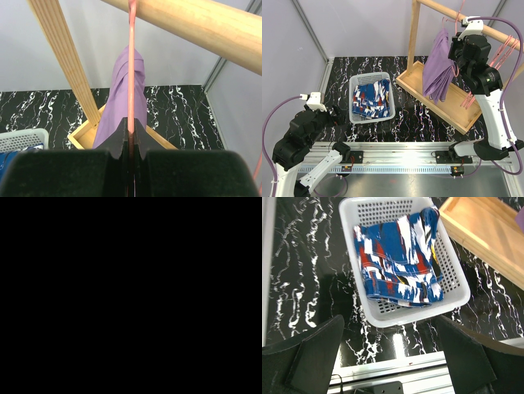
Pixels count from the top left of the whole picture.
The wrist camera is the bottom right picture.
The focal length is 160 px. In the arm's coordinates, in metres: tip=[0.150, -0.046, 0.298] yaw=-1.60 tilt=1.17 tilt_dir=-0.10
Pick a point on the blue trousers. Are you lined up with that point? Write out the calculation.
Blue trousers: pixel (397, 258)
Going straight down, the gripper lands at: (373, 336)
Gap right in the picture: about 0.052 m
Gap up in the picture: about 0.206 m
Picture right, in the arm's axes = (cos(yaw), sin(yaw)) = (cos(-1.60), sin(-1.60)) = (-0.029, -1.000)
Picture up, in the arm's axes = (-sin(yaw), cos(yaw)) = (1.000, -0.029)
Move = gap right * picture right + gap up * picture up = 0.052 * (-0.029, -1.000) + 0.206 * (1.000, -0.029) = (0.204, -0.058) m
Target = tip + move = (0.150, -0.046) + (0.204, -0.058) = (0.354, -0.104) m
Length of the move = sqrt(0.204^2 + (-0.058)^2) = 0.212 m
Lined up (within 0.02 m)? 0.212 >= 0.02, so no
